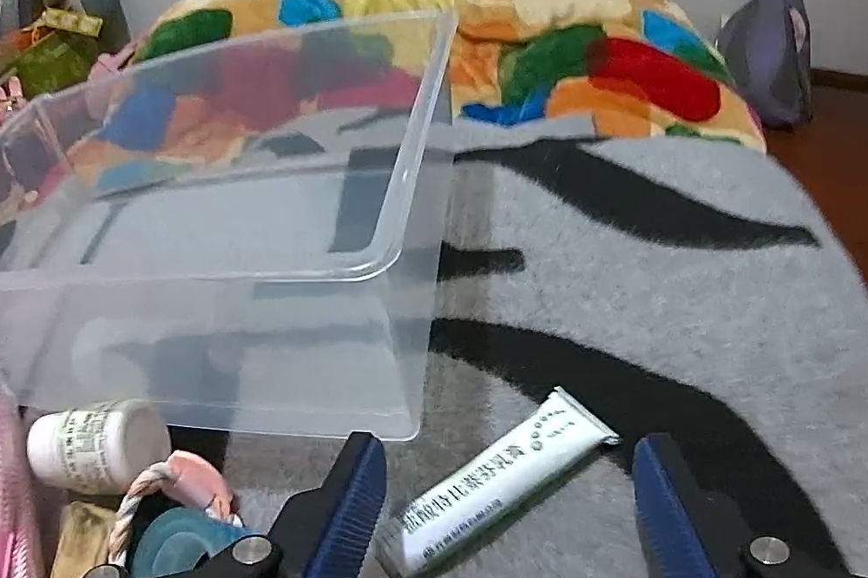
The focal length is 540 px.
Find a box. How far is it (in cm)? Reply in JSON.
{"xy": [210, 233], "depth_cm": 21.9}
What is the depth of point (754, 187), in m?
0.23
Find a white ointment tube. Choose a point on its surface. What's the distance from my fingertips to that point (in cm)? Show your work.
Where the fingertips would meet: pixel (507, 462), depth: about 12.9 cm
White ointment tube: pixel (562, 433), depth: about 14.1 cm
Forward = object depth - fingertip depth = 14.1 - 12.9 = 1.2 cm
Right of the fingertips: about 1.5 cm
Down from the fingertips: about -0.5 cm
Straight-line distance = sqrt(forward^2 + right^2 + down^2) = sqrt(1.2^2 + 1.5^2 + (-0.5)^2) = 2.0 cm
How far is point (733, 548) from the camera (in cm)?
7.5
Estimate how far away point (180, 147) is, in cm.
23.5
